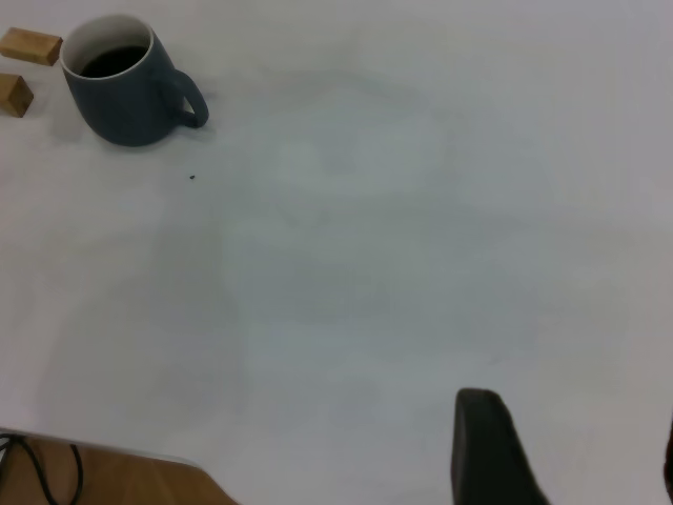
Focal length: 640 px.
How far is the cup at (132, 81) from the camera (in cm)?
59.7
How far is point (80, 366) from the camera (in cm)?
50.7
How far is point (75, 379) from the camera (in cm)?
50.2
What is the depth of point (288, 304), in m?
0.526
